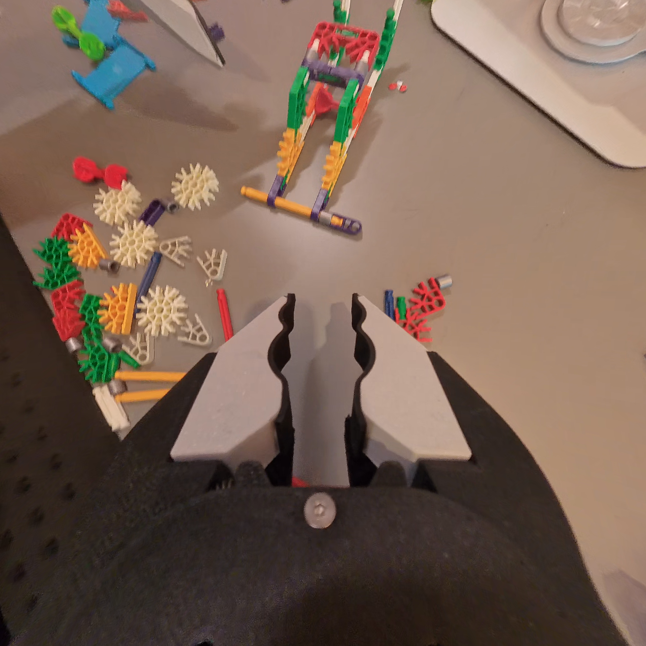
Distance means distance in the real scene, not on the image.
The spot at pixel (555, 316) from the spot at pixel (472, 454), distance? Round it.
About 18 centimeters

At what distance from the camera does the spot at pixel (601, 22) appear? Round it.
About 21 centimeters

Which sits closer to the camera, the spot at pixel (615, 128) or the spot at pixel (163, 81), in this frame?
The spot at pixel (615, 128)

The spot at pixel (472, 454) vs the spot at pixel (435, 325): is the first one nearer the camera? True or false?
True

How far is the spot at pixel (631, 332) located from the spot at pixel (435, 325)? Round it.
About 13 centimeters

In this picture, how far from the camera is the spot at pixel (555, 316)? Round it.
About 19 centimeters

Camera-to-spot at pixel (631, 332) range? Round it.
About 18 centimeters

